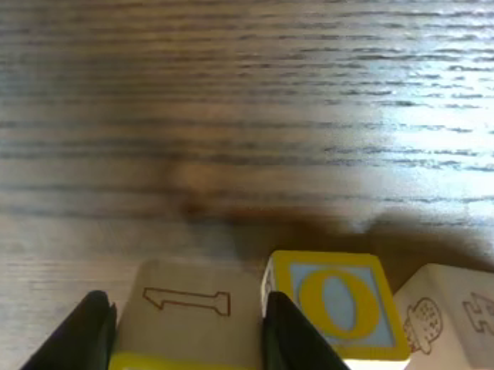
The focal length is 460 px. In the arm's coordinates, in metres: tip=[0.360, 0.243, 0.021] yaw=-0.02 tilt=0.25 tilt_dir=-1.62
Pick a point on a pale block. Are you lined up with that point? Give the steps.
Pale block: pixel (487, 360)
Spot straight below the gripper: (183, 290)
Error right in the picture ≈ 0.072 m
Error up in the picture ≈ -0.022 m
Picture right, in the arm's axes = (cos(yaw), sin(yaw)) = (cos(-0.02), sin(-0.02)) = (1.000, -0.020)
Picture up, in the arm's axes = (-sin(yaw), cos(yaw)) = (0.020, 1.000)
Move = error right · picture right + error up · picture up = 0.072 · (1.000, -0.020) + (-0.022) · (0.020, 1.000) = (0.072, -0.023) m
New position = tip + move = (0.360, 0.243) + (0.072, -0.023) = (0.432, 0.220) m
Length of the move = √(0.072² + (-0.023)²) = 0.076 m
Lined up (within 0.02 m)? 0.076 ≥ 0.02, so no
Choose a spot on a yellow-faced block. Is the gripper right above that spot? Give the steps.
Yellow-faced block: pixel (335, 282)
Spot straight below the gripper: (183, 290)
Error right in the picture ≈ 0.038 m
Error up in the picture ≈ -0.013 m
Picture right, in the arm's axes = (cos(yaw), sin(yaw)) = (cos(-0.02), sin(-0.02)) = (1.000, -0.020)
Picture up, in the arm's axes = (-sin(yaw), cos(yaw)) = (0.020, 1.000)
Move = error right · picture right + error up · picture up = 0.038 · (1.000, -0.020) + (-0.013) · (0.020, 1.000) = (0.038, -0.014) m
New position = tip + move = (0.360, 0.243) + (0.038, -0.014) = (0.398, 0.229) m
Length of the move = √(0.038² + (-0.014)²) = 0.040 m
Lined up (within 0.02 m)? 0.040 ≥ 0.02, so no
